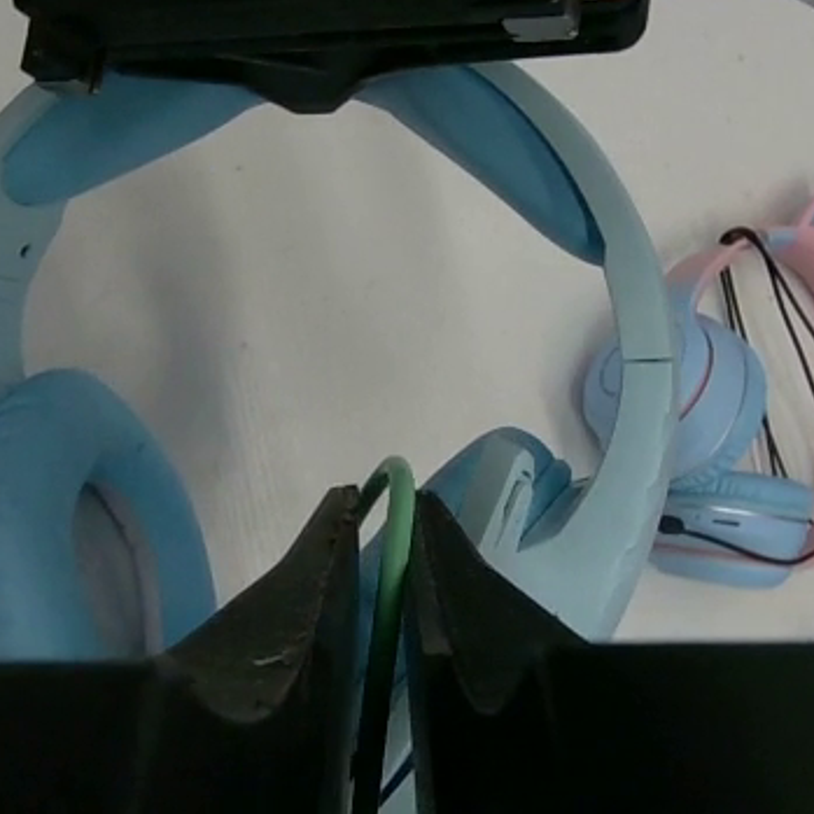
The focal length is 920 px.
Operator: Suppose a robot drags the padded cup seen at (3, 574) a little to the right. Relative to the image, is that toward the centre or away from the centre?
Robot: toward the centre
Operator: Sweeping left in the camera image, does the gripper travel toward or away from the light blue headphones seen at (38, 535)?
Robot: toward
